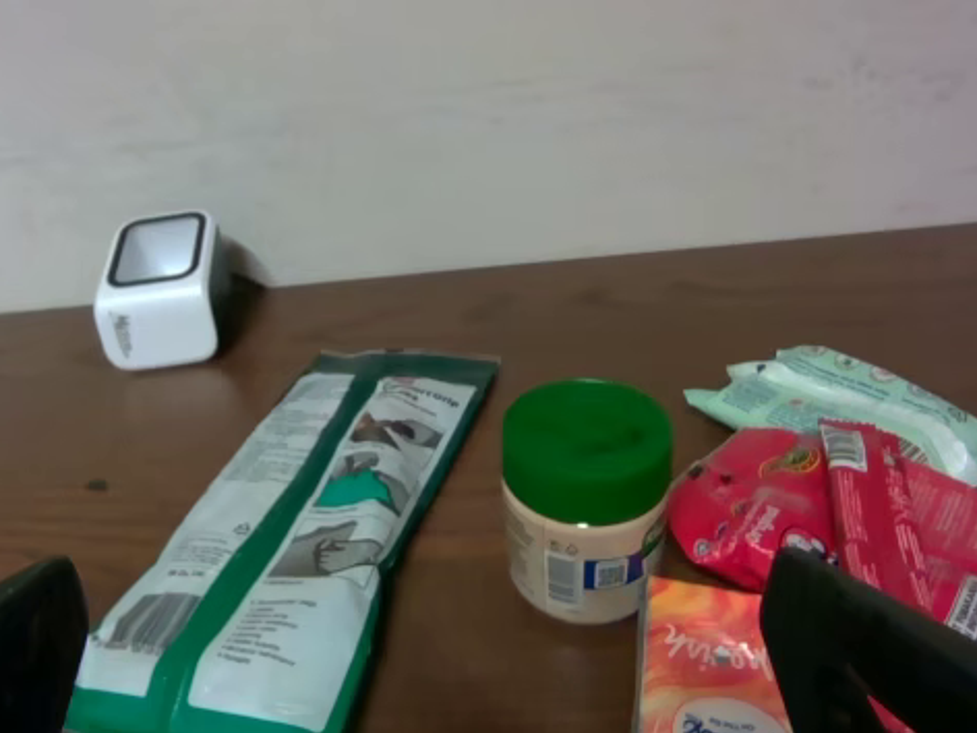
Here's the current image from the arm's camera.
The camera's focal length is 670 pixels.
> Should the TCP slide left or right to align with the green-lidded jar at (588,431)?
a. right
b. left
a
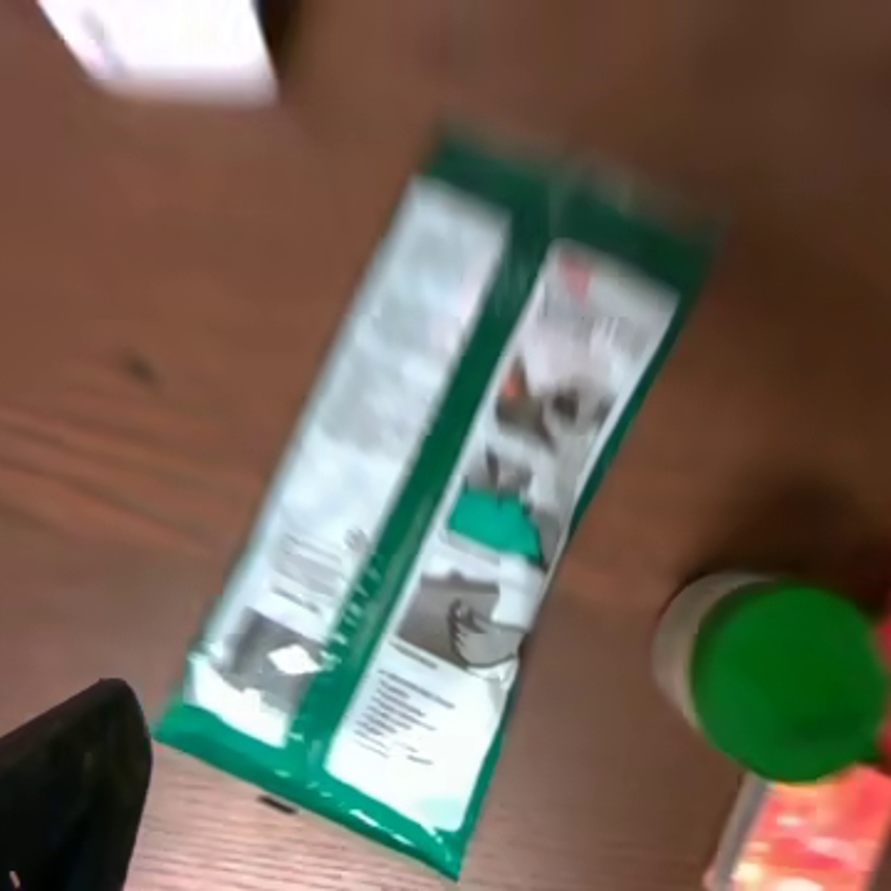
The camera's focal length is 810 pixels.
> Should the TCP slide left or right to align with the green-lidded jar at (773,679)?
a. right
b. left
a
